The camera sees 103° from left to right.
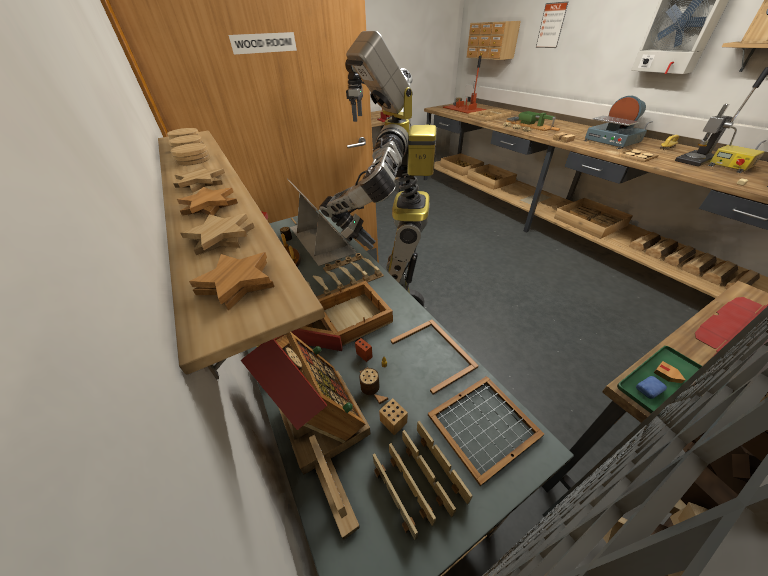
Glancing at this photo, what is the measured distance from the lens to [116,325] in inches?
9.75

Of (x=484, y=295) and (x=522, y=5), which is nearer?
(x=484, y=295)

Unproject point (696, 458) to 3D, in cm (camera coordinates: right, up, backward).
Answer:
(9.0, -4.9, -8.8)

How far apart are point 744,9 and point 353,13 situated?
7.809 feet

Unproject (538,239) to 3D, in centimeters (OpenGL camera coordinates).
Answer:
(147.5, 46.3, -292.2)

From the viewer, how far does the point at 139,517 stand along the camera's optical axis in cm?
18.1

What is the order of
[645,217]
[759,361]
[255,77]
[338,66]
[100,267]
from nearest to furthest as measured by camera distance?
[759,361] → [100,267] → [255,77] → [338,66] → [645,217]

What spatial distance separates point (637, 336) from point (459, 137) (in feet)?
10.417

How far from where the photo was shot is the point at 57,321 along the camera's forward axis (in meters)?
0.179

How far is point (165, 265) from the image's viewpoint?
48.5cm

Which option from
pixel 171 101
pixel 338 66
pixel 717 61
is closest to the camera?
pixel 171 101

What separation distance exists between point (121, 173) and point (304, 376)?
454mm

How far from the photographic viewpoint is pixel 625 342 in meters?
1.964

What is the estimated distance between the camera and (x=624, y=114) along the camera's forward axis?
2.260m

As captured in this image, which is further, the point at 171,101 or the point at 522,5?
the point at 522,5

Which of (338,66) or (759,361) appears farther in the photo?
(338,66)

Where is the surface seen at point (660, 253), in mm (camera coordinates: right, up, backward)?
(2051, 256, -2269)

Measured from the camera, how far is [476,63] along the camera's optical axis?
355.6cm

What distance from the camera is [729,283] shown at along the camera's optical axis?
200.1 centimetres

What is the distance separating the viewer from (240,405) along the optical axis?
62.7cm

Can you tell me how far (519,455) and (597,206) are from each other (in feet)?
9.491

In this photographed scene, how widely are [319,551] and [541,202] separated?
3302 millimetres

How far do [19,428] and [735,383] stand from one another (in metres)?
0.332
